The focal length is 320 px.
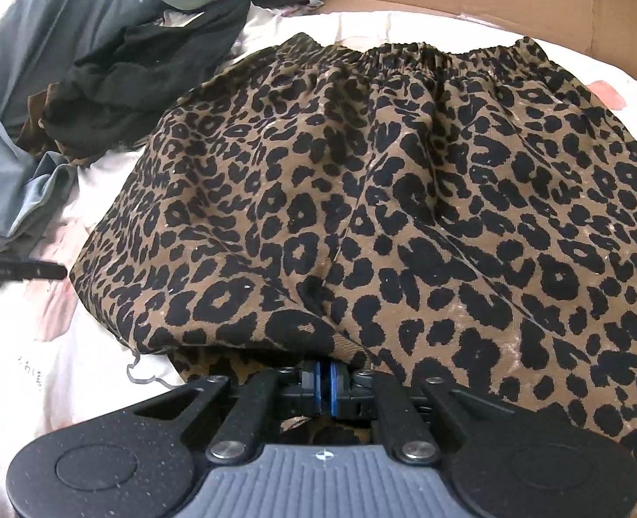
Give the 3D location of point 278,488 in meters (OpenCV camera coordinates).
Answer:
(-0.007, 0.037, 0.042)

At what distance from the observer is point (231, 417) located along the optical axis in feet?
0.21

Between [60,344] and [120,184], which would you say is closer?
[60,344]

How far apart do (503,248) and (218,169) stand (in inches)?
8.32

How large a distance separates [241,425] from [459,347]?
0.10 metres

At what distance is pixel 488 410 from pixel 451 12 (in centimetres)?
54.1

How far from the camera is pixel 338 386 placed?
0.313 feet

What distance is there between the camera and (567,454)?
0.04 metres

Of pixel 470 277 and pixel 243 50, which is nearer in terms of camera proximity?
pixel 470 277

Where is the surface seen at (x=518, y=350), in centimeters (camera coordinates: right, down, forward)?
(8.4, 3.8, 11.3)

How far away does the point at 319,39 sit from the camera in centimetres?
35.7

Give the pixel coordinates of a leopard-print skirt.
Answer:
(395,201)

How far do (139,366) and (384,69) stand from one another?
288 mm

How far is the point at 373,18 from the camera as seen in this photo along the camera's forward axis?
0.36 m

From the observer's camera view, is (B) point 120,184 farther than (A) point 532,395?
Yes

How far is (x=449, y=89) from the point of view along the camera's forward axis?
19.8 centimetres

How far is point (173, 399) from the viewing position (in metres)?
0.07

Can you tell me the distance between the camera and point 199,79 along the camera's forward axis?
31.3 cm
